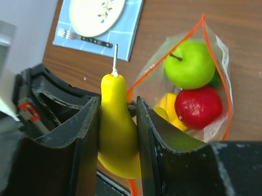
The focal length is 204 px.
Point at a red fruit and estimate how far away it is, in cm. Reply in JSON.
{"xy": [198, 106], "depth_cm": 31.1}
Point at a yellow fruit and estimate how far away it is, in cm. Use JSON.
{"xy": [116, 126], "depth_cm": 12.6}
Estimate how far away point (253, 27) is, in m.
0.379
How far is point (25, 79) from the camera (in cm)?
18.7
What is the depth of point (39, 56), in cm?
73.8
